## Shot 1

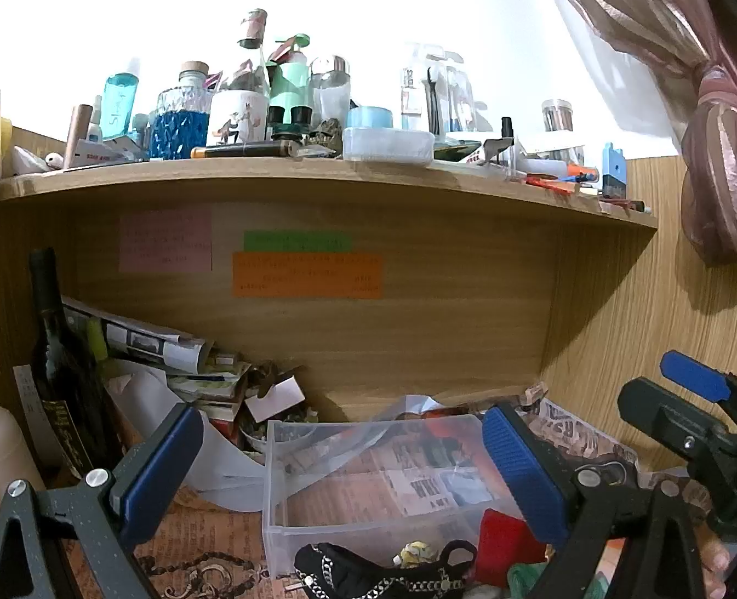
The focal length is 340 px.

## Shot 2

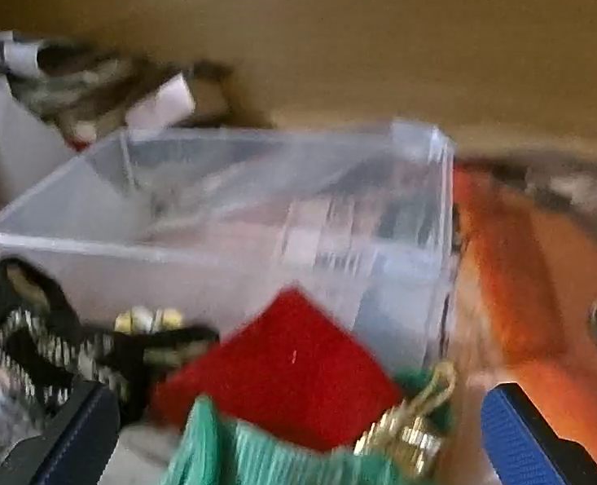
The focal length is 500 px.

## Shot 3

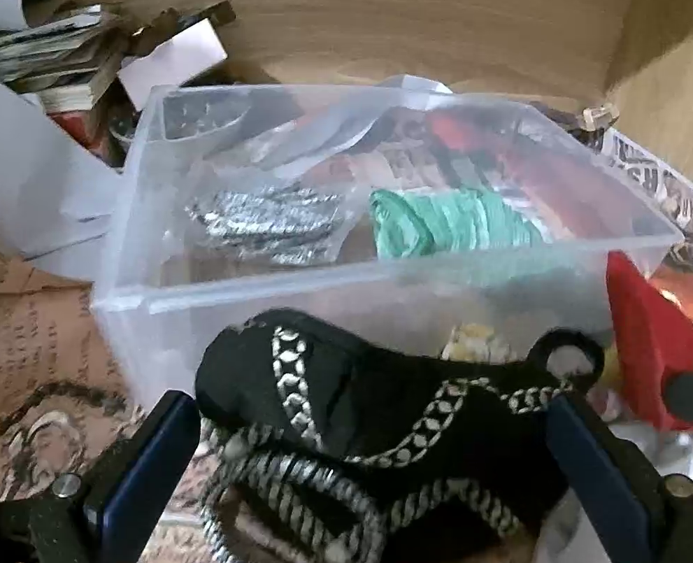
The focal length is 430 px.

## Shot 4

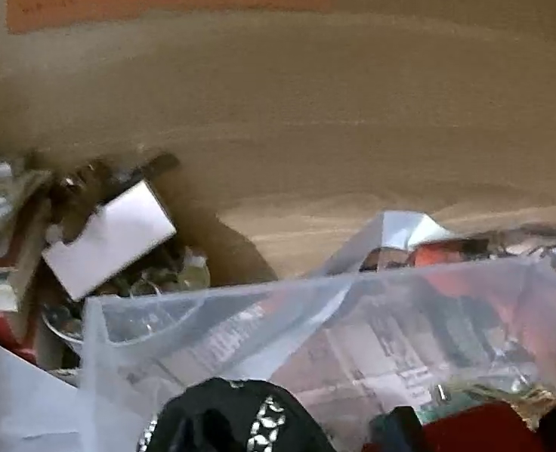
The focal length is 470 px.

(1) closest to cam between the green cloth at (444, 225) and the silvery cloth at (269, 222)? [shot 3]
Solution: The silvery cloth.
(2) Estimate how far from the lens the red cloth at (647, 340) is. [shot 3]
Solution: 131 mm.
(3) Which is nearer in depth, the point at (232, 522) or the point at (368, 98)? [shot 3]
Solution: The point at (232, 522).
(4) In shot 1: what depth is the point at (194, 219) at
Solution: 401 mm.
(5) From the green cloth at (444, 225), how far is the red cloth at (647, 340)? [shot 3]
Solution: 127 mm.
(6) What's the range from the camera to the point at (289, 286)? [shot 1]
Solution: 449 mm.
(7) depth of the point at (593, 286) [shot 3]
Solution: 174 mm.
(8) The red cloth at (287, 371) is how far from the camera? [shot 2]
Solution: 184 mm.
